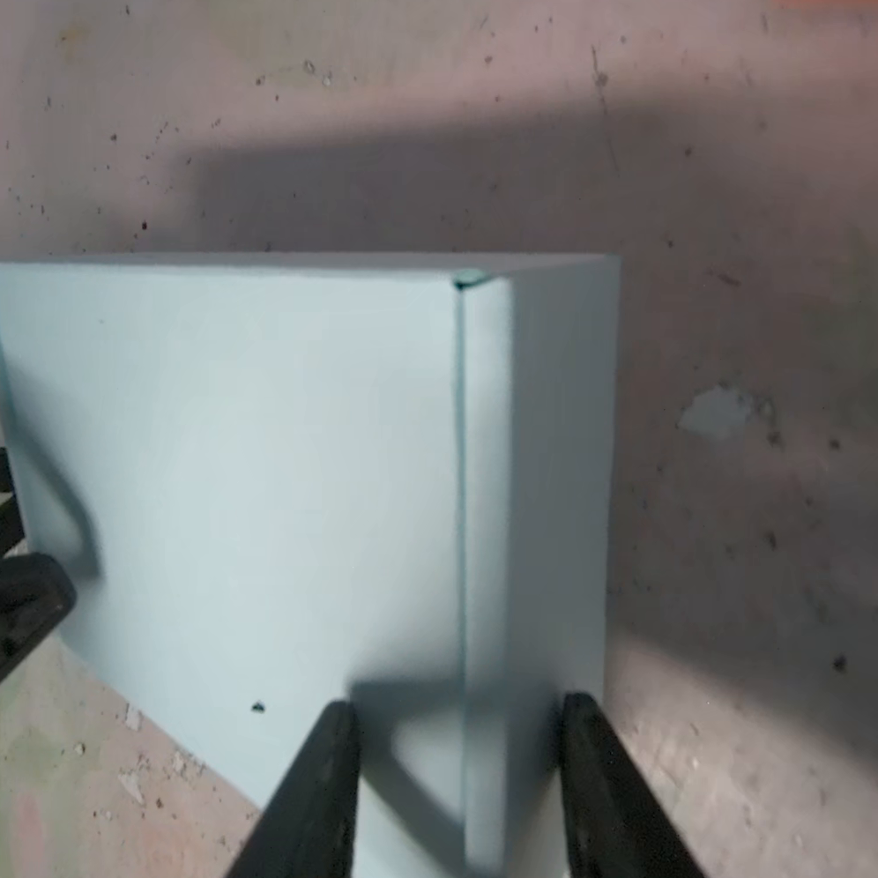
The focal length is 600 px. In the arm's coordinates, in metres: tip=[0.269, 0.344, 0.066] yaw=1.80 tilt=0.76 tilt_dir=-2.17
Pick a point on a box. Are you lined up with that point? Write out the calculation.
Box: pixel (249, 456)
Going straight down, the gripper lands at: (443, 727)
Gap right in the image ~ -0.031 m
Gap up in the image ~ 0.039 m
Image right, in the arm's axes = (cos(yaw), sin(yaw)) = (cos(1.80), sin(1.80)) = (-0.227, 0.974)
Image up, in the arm's axes = (-sin(yaw), cos(yaw)) = (-0.974, -0.227)
Move = gap right * image right + gap up * image up = -0.031 * (-0.227, 0.974) + 0.039 * (-0.974, -0.227) = (-0.031, -0.039) m
Target = tip + move = (0.269, 0.344) + (-0.031, -0.039) = (0.238, 0.305) m
Length of the move = sqrt((-0.031)**2 + (-0.039)**2) = 0.050 m
Lined up (within 0.02 m)? 0.050 >= 0.02, so no
